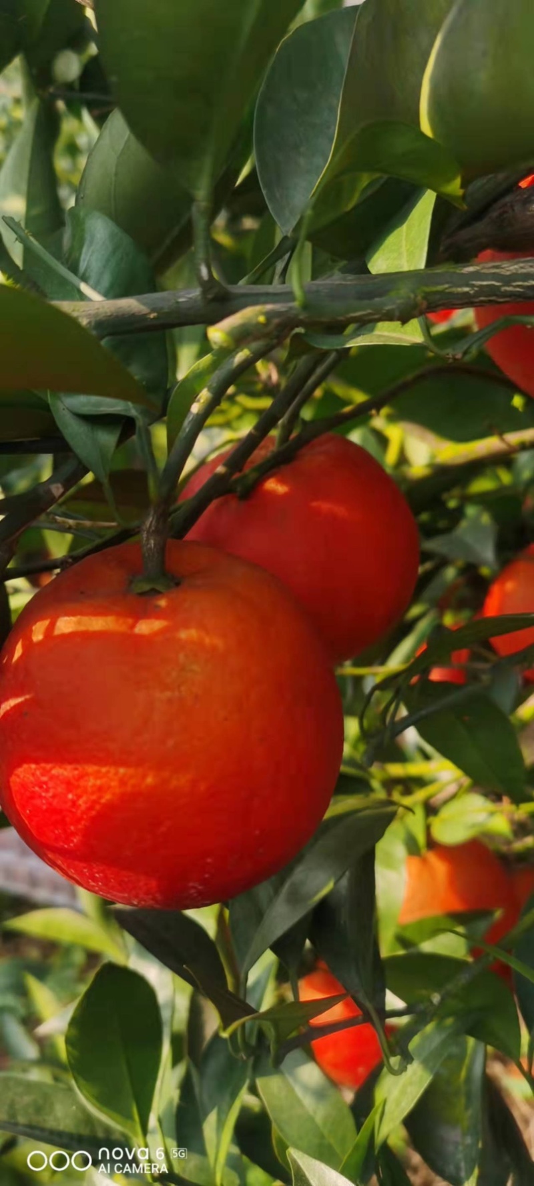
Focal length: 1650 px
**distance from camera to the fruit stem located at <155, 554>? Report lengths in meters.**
Roughly 0.395 meters.

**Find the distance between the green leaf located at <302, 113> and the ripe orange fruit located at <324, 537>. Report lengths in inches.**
Straight line: 4.7 inches.

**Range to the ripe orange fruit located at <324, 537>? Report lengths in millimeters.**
It's 464 millimeters away.

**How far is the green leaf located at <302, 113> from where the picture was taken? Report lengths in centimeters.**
40.3 centimeters or so.

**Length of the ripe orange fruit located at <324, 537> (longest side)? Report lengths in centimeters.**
I make the ripe orange fruit located at <324, 537> about 6.8 centimeters.

